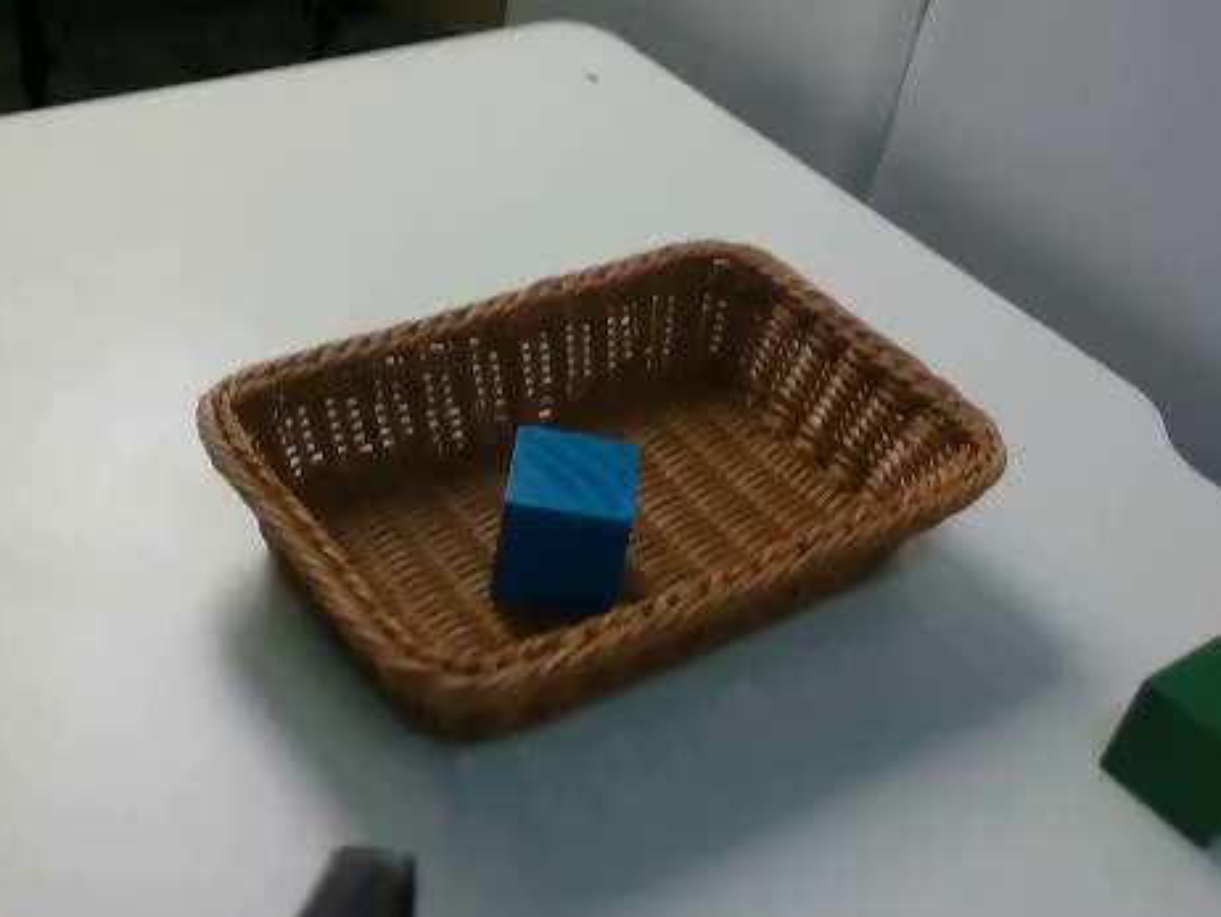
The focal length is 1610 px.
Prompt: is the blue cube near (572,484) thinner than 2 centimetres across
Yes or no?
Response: No

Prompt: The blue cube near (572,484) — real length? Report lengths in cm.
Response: 7.2 centimetres end to end.

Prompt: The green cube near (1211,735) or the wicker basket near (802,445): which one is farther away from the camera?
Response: the wicker basket

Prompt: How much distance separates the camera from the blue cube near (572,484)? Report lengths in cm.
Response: Approximately 61.8 centimetres.

